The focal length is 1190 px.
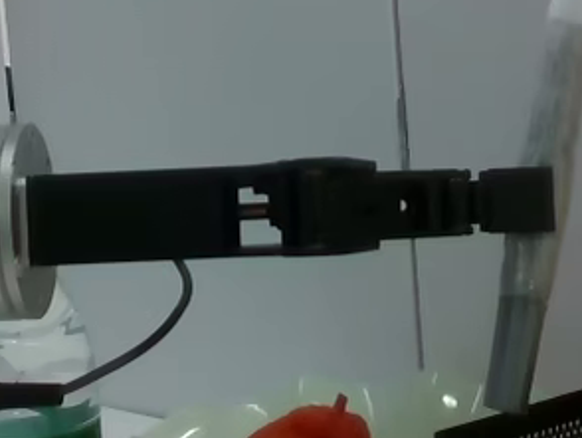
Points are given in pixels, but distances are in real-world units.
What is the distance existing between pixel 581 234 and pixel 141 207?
0.301 metres

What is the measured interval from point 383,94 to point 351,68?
2.8cm

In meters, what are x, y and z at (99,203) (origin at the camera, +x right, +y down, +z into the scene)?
(-0.054, -0.005, 0.340)

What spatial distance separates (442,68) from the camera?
62.9 centimetres

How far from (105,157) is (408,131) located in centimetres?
28.8

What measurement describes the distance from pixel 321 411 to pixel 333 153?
20.6 centimetres

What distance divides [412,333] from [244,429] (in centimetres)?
11.0

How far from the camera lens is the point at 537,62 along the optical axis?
0.585 m

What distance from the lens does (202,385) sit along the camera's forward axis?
81.2cm

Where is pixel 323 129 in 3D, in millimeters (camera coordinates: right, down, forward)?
(19, -52, 699)

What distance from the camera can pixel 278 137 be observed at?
0.728 m

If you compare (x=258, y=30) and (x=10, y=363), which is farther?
(x=258, y=30)

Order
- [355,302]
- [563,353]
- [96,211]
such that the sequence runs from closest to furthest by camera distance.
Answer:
[96,211], [563,353], [355,302]

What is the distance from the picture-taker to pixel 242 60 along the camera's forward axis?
2.438ft

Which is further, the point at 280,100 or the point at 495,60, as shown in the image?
the point at 280,100

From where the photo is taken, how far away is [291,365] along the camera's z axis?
74.5cm

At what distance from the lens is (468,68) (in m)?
0.617

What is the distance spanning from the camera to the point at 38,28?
2.966ft

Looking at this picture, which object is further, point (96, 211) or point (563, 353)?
point (563, 353)

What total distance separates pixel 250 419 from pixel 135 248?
31.3 centimetres

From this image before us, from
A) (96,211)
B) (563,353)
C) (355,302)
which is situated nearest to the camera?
(96,211)

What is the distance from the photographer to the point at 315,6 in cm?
69.1

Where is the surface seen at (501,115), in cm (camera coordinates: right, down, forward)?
(10.6, -5.2, 60.5)
